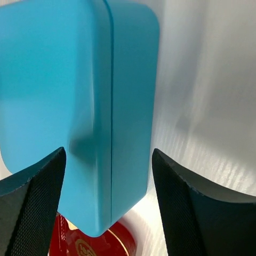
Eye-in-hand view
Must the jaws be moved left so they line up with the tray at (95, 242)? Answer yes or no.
Yes.

